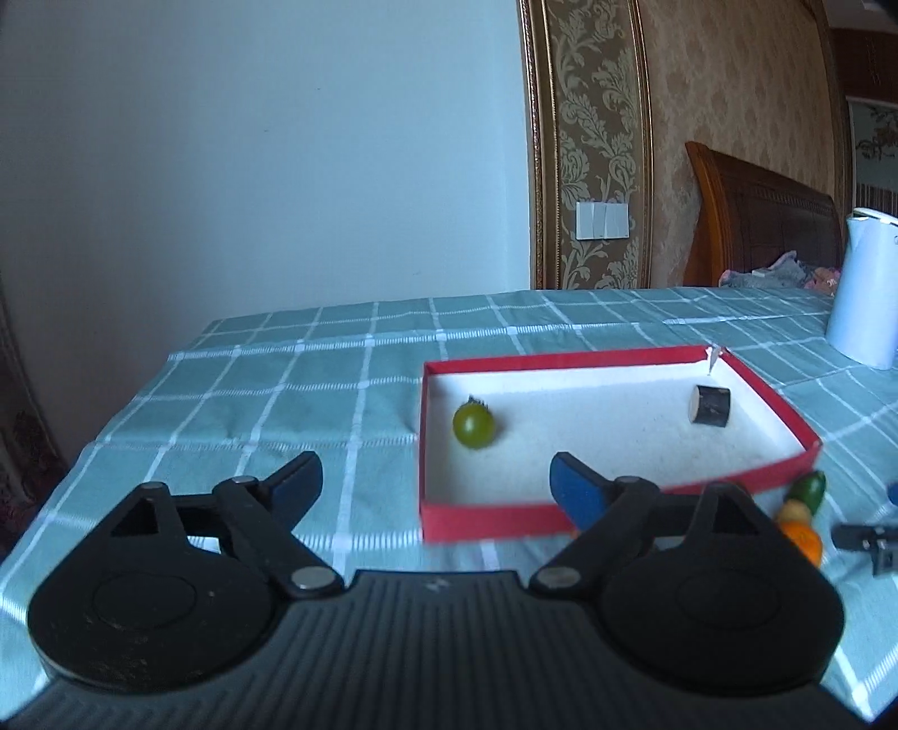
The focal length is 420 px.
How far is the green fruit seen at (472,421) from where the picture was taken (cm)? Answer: The depth is 29.8 centimetres.
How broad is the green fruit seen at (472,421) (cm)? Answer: Roughly 3.4 centimetres.
